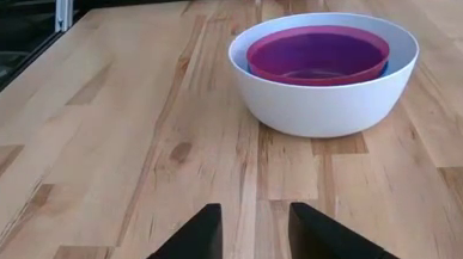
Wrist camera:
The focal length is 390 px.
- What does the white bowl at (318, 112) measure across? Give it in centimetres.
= 13.6
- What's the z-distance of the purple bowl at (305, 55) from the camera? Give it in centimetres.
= 38.5
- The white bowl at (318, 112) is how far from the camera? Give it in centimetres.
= 29.8
